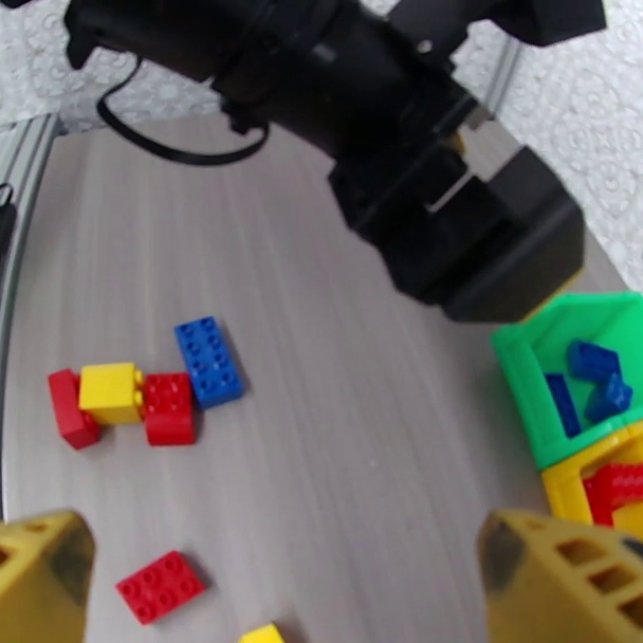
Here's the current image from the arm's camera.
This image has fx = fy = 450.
To shift a zoomed-in viewing window from the blue lego at (217, 385) over to the small yellow lego at (111, 387), would the window move right or left?
a) right b) left
b
If this photo were flipped left to right, would the small yellow lego at (111, 387) appear to the right or left of the blue lego at (217, 385)?
a) left b) right
b
After spinning the image half a turn, is the red lego at (167, 584) on the right-hand side?
a) yes b) no
a
